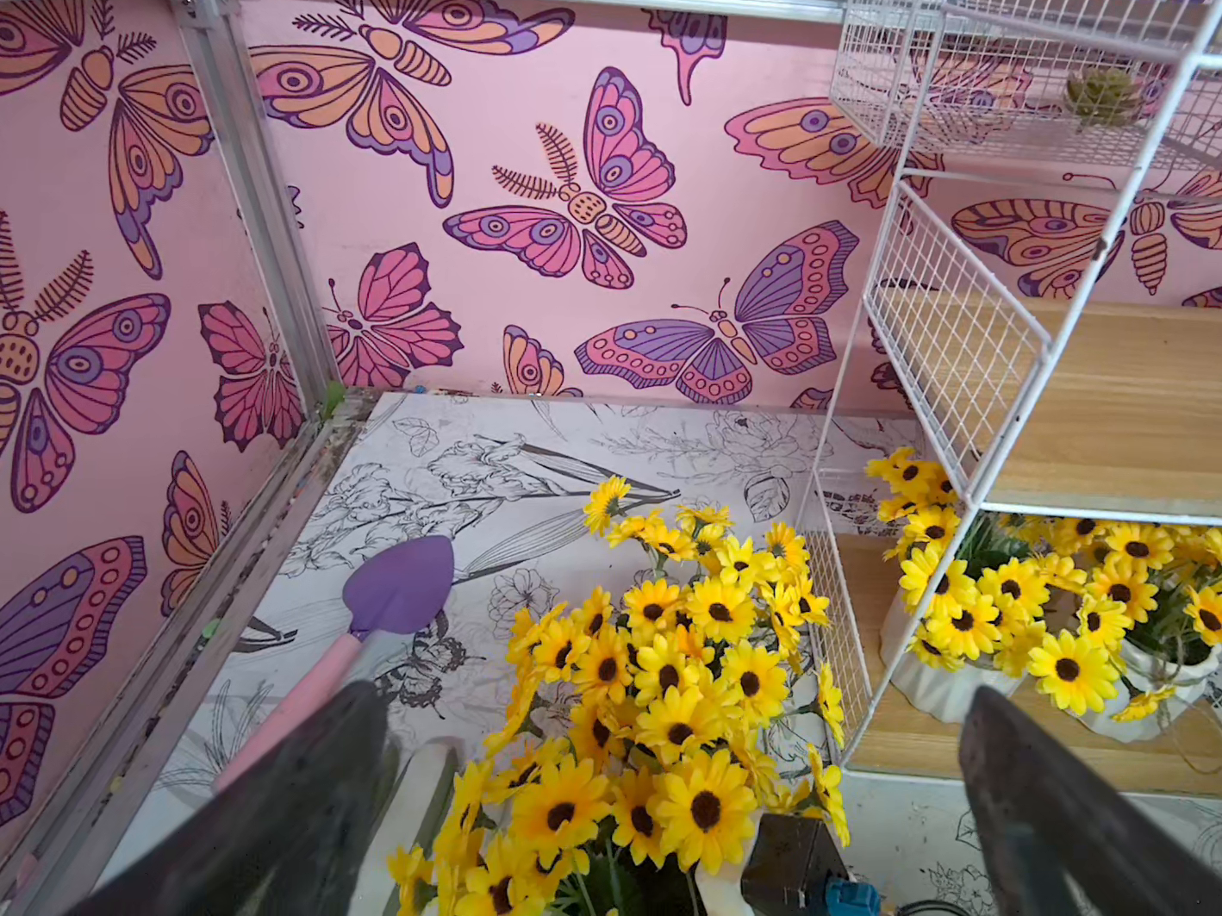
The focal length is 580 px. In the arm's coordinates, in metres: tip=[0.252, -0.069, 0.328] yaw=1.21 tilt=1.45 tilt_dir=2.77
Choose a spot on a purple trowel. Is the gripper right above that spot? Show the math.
Purple trowel: at (398, 588)
Spot straight below the gripper: below the picture
Offset right in the picture: about -0.196 m
Offset up in the picture: about 0.251 m
Picture right, in the arm's axes = (cos(yaw), sin(yaw)) = (cos(1.21), sin(1.21)) = (0.353, 0.936)
Picture up, in the arm's axes = (-sin(yaw), cos(yaw)) = (-0.936, 0.353)
Move = offset right * picture right + offset up * picture up = -0.196 * (0.353, 0.936) + 0.251 * (-0.936, 0.353) = (-0.304, -0.095) m
Goal = tip + move = (0.252, -0.069) + (-0.304, -0.095) = (-0.052, -0.164) m
Length of the move = sqrt((-0.304)^2 + (-0.095)^2) = 0.318 m
Lined up (within 0.02 m)? 0.318 >= 0.02, so no
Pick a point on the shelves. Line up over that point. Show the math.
Shelves: at (1217, 410)
Spot straight below the gripper: below the picture
Offset right in the picture: about 0.298 m
Offset up in the picture: about 0.202 m
Picture right, in the arm's axes = (cos(yaw), sin(yaw)) = (cos(1.21), sin(1.21)) = (0.353, 0.936)
Picture up, in the arm's axes = (-sin(yaw), cos(yaw)) = (-0.936, 0.353)
Move = offset right * picture right + offset up * picture up = 0.298 * (0.353, 0.936) + 0.202 * (-0.936, 0.353) = (-0.084, 0.350) m
Goal = tip + move = (0.252, -0.069) + (-0.084, 0.350) = (0.168, 0.281) m
Length of the move = sqrt((-0.084)^2 + 0.350^2) = 0.360 m
Already lined up (within 0.02 m)? 0.360 >= 0.02, so no
